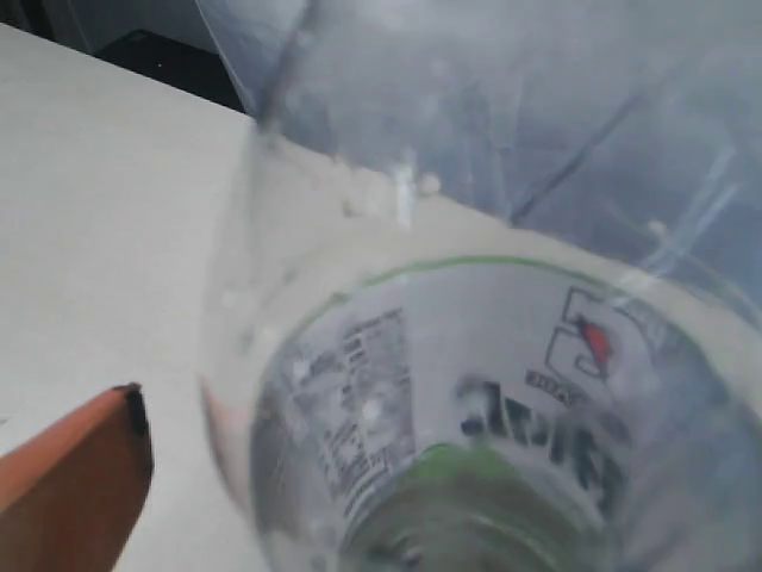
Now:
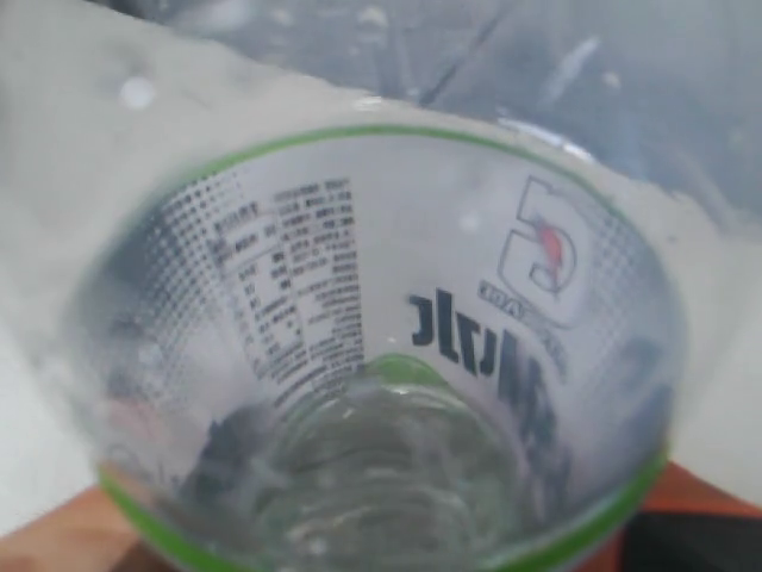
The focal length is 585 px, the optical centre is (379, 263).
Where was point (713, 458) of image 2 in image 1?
out of view
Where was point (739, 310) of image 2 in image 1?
out of view
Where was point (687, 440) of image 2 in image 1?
out of view
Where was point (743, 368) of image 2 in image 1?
out of view
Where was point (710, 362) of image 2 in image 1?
out of view
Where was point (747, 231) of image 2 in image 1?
out of view
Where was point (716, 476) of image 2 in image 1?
out of view
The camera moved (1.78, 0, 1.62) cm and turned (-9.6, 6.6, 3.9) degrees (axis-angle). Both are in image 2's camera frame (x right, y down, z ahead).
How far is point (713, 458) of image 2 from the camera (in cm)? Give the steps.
In image 1: out of view, so can't triangulate
Estimated depth ≈ 19.2 cm
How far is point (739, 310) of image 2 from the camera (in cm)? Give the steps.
In image 1: out of view, so can't triangulate
Estimated depth ≈ 22.5 cm
